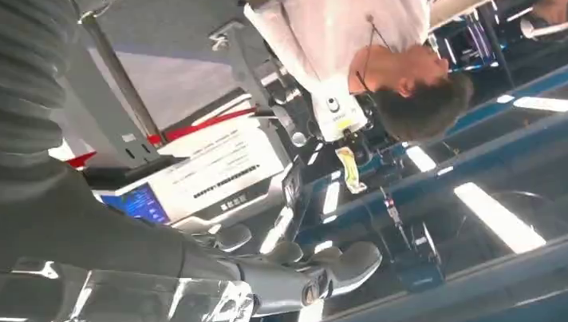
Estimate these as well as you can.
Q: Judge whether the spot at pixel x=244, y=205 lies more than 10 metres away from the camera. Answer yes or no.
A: No.
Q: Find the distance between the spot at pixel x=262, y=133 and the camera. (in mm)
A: 6821 millimetres.
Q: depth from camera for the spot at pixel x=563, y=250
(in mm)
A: 2017 millimetres.
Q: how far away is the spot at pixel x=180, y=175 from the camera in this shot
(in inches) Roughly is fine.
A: 287 inches.
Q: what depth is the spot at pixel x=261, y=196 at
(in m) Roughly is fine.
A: 6.99 metres.
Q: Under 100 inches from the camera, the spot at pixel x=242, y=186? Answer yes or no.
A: No.
